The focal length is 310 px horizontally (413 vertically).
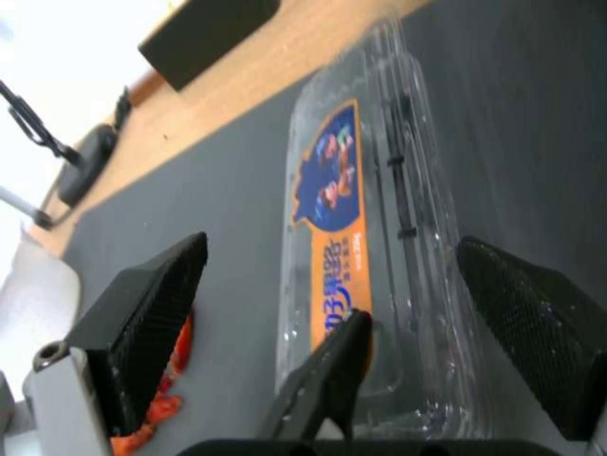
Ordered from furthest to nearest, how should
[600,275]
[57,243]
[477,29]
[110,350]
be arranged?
[57,243], [477,29], [600,275], [110,350]

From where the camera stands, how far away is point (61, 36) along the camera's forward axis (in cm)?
61.3

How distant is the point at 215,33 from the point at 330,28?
207 mm

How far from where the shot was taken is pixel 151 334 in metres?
0.08

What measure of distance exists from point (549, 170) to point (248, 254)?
0.709ft

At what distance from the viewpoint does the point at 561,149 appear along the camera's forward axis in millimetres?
166

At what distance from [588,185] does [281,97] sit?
0.27 meters

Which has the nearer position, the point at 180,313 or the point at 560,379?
the point at 560,379

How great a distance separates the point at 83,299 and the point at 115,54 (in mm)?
378

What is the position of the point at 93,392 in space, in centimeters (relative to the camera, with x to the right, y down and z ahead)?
(-4.5, 2.6, 6.6)

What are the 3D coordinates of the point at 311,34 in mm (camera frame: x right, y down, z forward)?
(11, -175, 366)

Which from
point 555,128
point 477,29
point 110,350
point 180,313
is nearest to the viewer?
point 110,350

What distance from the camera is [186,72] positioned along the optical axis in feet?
1.67

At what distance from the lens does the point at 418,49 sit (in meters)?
0.26

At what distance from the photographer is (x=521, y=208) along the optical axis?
0.17 metres

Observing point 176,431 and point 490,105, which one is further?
point 176,431

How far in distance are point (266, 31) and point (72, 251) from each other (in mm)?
419

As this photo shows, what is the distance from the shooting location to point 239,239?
28.7 centimetres

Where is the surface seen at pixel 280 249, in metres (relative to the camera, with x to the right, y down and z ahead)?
(-0.018, 0.012, 0.253)

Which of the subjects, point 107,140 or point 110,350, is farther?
point 107,140

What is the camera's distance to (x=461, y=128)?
0.20 meters

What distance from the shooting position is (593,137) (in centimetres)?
16.0
